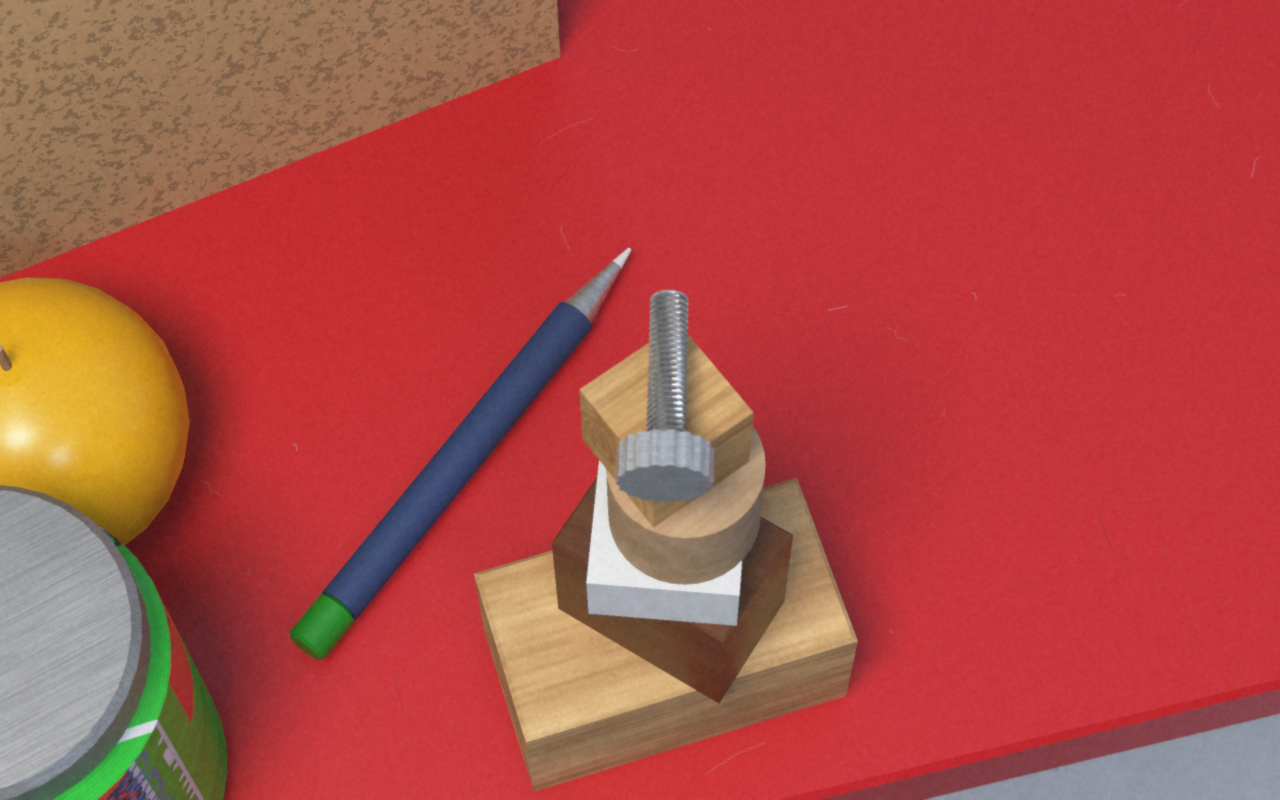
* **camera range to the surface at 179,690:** 0.59 meters
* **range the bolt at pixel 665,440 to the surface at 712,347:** 0.21 meters
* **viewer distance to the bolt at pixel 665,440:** 0.50 meters
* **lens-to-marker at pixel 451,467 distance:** 0.68 meters
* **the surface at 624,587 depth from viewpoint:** 0.56 meters
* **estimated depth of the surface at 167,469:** 0.65 meters
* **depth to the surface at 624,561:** 0.57 meters
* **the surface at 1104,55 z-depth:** 0.75 meters
